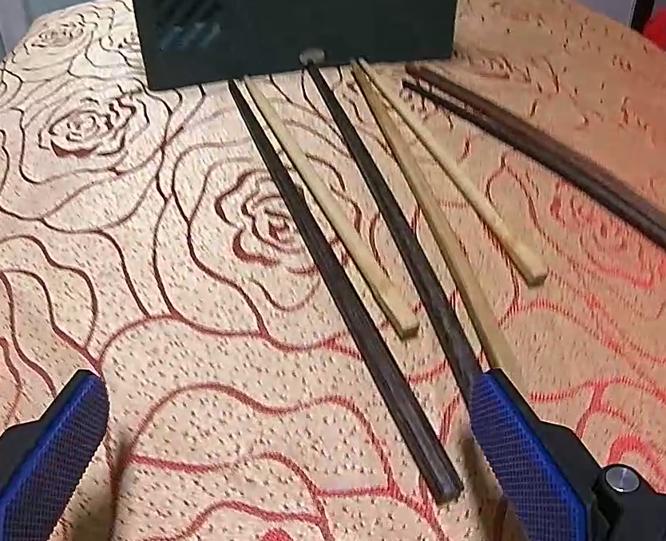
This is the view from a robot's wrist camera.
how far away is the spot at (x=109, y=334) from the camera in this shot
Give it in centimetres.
15.0 centimetres

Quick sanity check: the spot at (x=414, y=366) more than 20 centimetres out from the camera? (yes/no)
no

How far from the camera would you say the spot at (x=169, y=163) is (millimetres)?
219 millimetres

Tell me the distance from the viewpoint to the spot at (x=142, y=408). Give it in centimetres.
13.2 centimetres

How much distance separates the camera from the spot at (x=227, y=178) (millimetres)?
211 millimetres

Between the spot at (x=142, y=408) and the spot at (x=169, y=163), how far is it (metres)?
0.128 metres

